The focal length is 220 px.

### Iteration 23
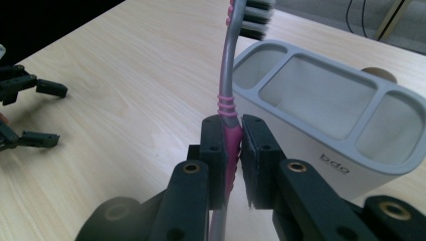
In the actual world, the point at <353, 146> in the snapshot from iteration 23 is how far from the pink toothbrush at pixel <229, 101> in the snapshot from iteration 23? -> 3.9 inches.
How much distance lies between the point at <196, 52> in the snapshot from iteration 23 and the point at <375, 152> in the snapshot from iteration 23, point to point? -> 12.1 inches.

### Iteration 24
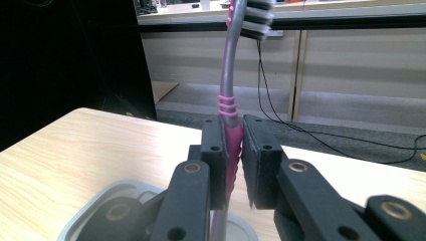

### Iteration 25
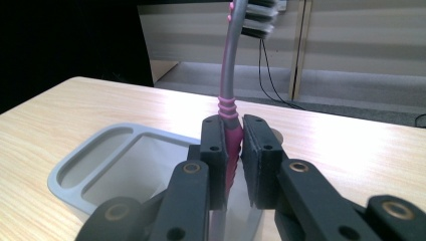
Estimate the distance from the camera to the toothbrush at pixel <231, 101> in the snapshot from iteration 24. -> 4.0 inches.

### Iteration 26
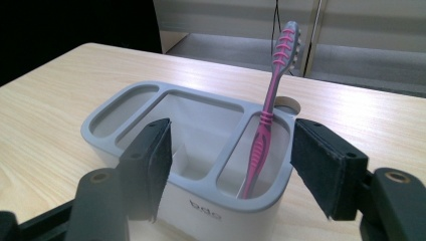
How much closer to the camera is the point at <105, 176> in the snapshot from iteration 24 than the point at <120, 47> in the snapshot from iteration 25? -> 36.1 inches.
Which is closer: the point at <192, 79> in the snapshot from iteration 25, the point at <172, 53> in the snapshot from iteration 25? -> The point at <172, 53> in the snapshot from iteration 25.
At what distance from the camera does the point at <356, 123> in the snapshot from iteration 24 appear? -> 59.4 inches.
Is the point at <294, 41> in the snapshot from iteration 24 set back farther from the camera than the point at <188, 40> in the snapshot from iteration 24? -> No.
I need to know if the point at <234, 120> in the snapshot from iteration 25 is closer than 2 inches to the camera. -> No.
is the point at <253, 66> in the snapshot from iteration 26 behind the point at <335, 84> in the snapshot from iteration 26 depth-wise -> Yes.
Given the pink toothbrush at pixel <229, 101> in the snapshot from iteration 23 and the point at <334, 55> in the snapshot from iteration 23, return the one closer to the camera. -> The pink toothbrush at pixel <229, 101> in the snapshot from iteration 23.
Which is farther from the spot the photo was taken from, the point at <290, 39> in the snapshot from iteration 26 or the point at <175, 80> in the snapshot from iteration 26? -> The point at <175, 80> in the snapshot from iteration 26.
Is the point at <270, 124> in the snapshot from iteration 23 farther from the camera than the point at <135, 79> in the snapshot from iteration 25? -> No.
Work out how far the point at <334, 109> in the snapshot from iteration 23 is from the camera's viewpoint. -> 8.5 inches.
